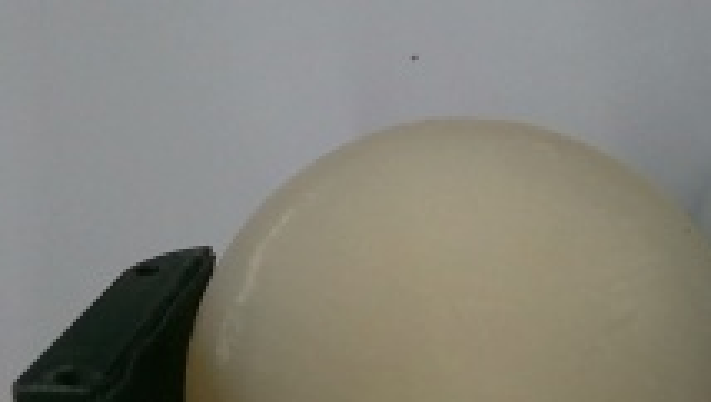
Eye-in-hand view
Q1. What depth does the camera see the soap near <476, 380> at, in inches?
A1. 2.7 in.

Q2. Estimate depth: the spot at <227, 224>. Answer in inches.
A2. 6.8 in.

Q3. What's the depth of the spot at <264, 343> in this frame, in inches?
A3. 2.9 in.

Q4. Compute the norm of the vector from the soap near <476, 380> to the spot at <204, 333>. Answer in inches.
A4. 1.2 in.

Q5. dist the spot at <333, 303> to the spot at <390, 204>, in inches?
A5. 0.5 in.

